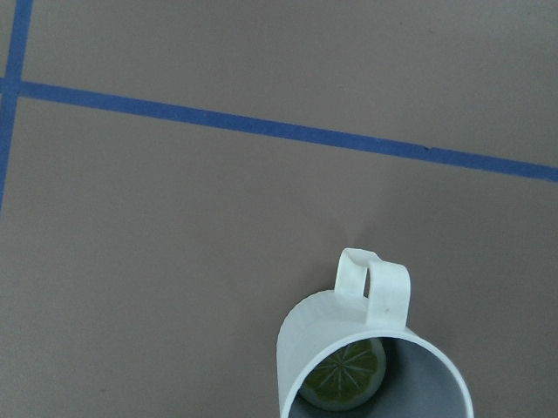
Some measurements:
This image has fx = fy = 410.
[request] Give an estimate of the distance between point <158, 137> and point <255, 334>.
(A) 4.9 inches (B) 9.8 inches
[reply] A
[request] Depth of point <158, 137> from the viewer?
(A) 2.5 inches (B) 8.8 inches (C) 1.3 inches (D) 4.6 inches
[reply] B
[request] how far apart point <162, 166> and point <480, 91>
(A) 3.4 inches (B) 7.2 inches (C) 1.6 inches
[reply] B
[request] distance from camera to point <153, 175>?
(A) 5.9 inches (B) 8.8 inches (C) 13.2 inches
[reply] B
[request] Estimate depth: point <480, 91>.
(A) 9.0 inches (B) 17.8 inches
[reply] A
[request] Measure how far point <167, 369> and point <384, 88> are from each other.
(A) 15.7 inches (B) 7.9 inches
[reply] B
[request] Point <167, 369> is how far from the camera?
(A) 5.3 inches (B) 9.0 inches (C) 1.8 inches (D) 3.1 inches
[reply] B
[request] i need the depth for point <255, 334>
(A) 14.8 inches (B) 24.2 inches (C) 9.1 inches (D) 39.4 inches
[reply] C
